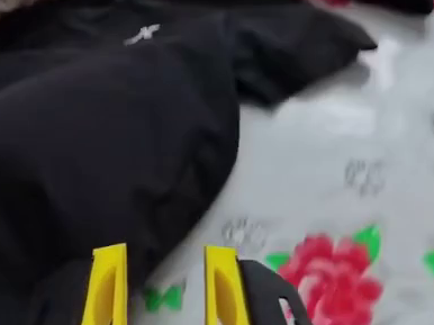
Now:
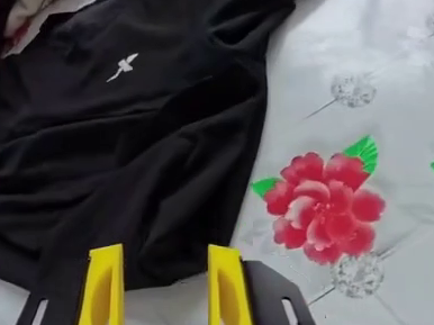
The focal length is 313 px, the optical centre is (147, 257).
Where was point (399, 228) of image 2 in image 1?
[391, 311]
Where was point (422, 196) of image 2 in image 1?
[411, 283]
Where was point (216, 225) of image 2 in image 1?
hidden
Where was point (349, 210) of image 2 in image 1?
[351, 292]
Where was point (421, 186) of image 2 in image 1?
[410, 274]
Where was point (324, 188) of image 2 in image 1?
[331, 269]
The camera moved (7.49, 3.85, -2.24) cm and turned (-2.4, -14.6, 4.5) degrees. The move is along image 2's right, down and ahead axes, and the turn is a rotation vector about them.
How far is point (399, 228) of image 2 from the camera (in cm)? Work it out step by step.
Same point in image 1: (391, 311)
Lens distortion: too large to triangulate
Estimated depth: about 17.7 cm
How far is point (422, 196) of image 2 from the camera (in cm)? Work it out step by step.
Same point in image 1: (411, 283)
Lens distortion: too large to triangulate
Estimated depth: about 17.0 cm
